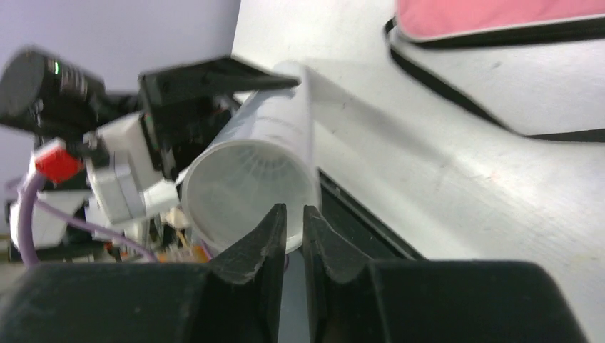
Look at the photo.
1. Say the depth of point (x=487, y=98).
That's 31 cm.
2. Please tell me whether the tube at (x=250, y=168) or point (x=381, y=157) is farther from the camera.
Probably point (x=381, y=157).
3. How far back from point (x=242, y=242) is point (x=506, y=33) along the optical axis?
It's 19 cm deeper.
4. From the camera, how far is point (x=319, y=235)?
Depth: 10 cm.
